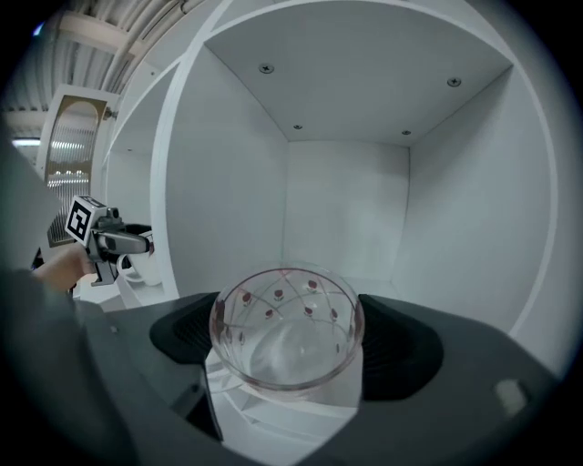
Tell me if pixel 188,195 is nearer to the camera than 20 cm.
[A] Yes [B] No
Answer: [A] Yes
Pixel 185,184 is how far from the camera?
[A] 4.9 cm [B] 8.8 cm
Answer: [B] 8.8 cm
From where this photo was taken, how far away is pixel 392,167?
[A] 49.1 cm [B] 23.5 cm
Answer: [B] 23.5 cm
